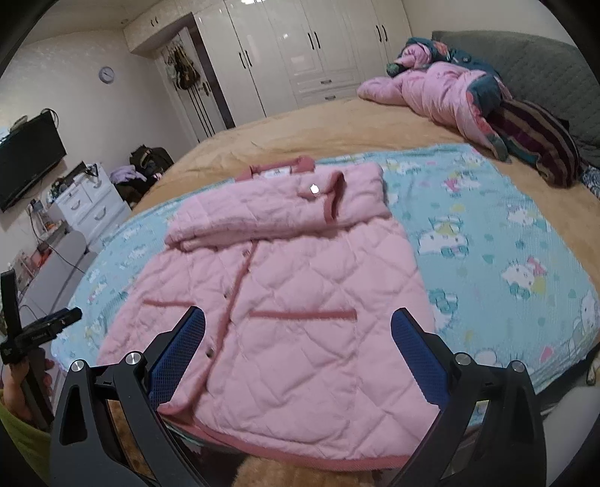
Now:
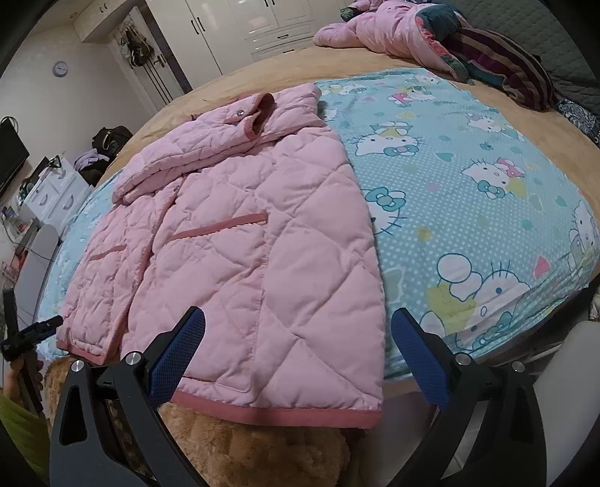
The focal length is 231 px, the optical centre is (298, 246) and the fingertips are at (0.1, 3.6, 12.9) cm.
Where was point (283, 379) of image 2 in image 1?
[374, 440]
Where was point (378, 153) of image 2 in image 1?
[436, 253]
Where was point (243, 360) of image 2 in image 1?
[344, 428]
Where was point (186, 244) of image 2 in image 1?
[278, 326]
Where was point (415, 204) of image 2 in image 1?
[464, 308]
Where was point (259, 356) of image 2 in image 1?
[357, 425]
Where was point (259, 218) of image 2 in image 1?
[349, 315]
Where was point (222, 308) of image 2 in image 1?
[325, 390]
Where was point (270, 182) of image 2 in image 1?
[358, 282]
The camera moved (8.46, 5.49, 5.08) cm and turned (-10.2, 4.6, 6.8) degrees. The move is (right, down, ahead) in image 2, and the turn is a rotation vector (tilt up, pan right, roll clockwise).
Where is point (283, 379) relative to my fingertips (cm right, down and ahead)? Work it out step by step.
In image 1: (374, 440)
Lens distortion: too large to triangulate
Depth ≈ 12.7 cm
Right of the camera ≈ -0.9 cm
Down from the camera ≈ 8.3 cm
From the fingertips = (right, down, depth) − fingertips = (-0.9, 8.3, 12.7) − (0.1, 3.6, 12.9) = (-1.0, 4.7, -0.2) cm
Would closing now pinch that exact spot? no
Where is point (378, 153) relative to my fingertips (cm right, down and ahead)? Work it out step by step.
In image 1: (436, 253)
Lens distortion: too large to triangulate
Depth ≈ 28.6 cm
Right of the camera ≈ 11.0 cm
Down from the camera ≈ -12.8 cm
From the fingertips = (right, down, depth) − fingertips = (11.0, -12.8, 28.6) − (0.1, 3.6, 12.9) = (10.9, -16.4, 15.7) cm
Would closing now pinch that exact spot? no
